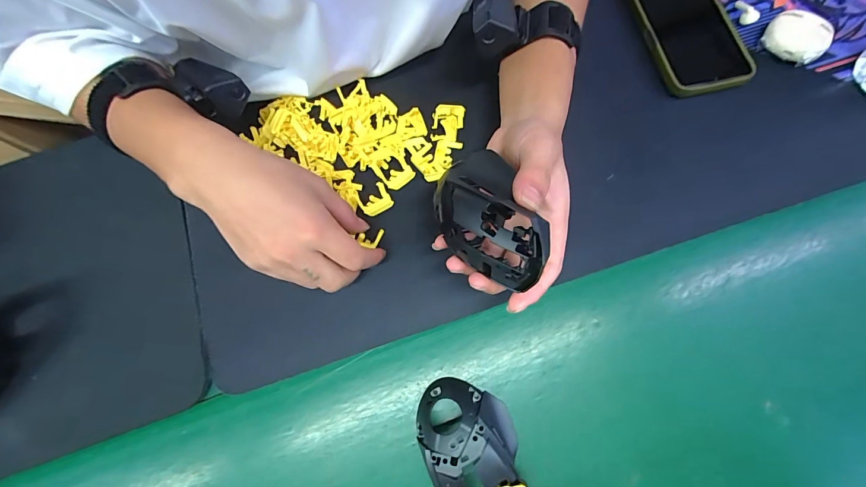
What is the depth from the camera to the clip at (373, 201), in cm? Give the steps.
Edge pixels: (360, 208), (388, 193)
Physical size parallel to the image plane ~ 2.9 cm
Size in the image = sqrt((388 - 360)**2 + (208 - 193)**2) = 32 px
Focal length ~ 370 px
Distance from the camera = focal length * physical size / size in the image = 370 * 2.9 / 32 = 33.5 cm
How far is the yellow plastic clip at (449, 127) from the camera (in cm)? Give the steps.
Edge pixels: (447, 104), (447, 148)
Physical size parallel to the image plane ~ 4.2 cm
Size in the image = 148 - 104 = 44 px
Distance from the camera = focal length * physical size / size in the image = 370 * 4.2 / 44 = 35.3 cm
